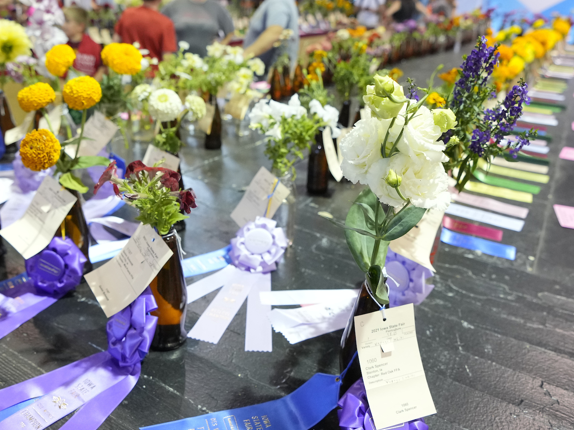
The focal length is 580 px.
<question>what depth is the amber beer bottle vase at (169, 299) at
In millimeters, please. Answer in a sentence.</question>
<answer>The camera is 764 millimeters from the amber beer bottle vase at (169, 299).</answer>
<question>How far should the jaws open to grab the entry tag card at (393, 368)? In millimeters, please. Tell me briefly.</question>
<answer>Roughly 62 millimeters.</answer>
<question>Distance, the amber beer bottle vase at (169, 299) to the entry tag card at (393, 368)? In millimeters, please. Tell me briefly.</question>
<answer>About 302 millimeters, straight-line.</answer>
<question>What's the z-distance of the entry tag card at (393, 368) from the camera? In millimeters, please. Tell me briefly.</question>
<answer>Depth: 606 millimeters.</answer>
